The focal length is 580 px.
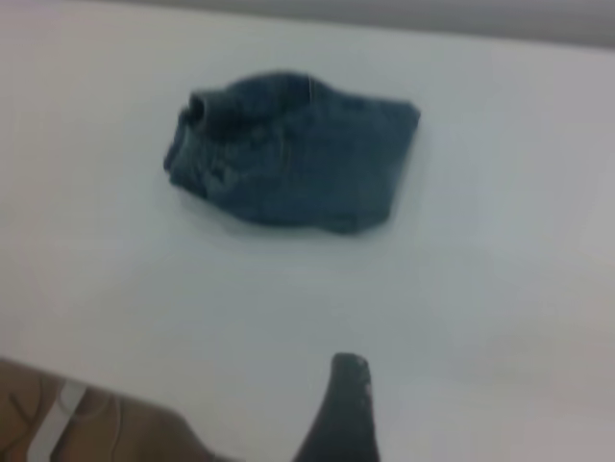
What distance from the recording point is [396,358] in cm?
50.8

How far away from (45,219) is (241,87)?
26.5 cm

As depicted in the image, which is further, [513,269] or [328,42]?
[328,42]

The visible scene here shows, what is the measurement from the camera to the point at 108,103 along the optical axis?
0.760 m

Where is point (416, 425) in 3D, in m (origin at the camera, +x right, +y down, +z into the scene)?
(0.092, 0.153, 0.474)

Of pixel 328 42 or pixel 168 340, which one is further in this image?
pixel 328 42

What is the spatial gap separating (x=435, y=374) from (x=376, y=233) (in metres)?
0.154

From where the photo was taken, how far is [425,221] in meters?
0.584

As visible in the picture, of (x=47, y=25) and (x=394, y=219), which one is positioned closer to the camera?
(x=394, y=219)

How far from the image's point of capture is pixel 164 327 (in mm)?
559

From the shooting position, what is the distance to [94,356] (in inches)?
21.74

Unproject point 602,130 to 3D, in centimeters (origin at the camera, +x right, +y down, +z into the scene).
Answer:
(31.4, -11.1, 61.8)

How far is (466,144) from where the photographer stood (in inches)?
24.98

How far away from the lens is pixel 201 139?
2.142ft

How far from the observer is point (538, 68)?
684 mm

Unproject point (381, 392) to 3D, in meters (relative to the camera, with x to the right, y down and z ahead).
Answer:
(0.066, 0.131, 0.494)

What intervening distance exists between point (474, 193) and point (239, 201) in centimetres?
24.4

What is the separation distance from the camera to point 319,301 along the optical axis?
550 millimetres

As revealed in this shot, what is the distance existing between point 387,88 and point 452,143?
119mm

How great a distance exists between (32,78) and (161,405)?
0.533m

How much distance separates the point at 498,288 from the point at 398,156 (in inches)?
6.69
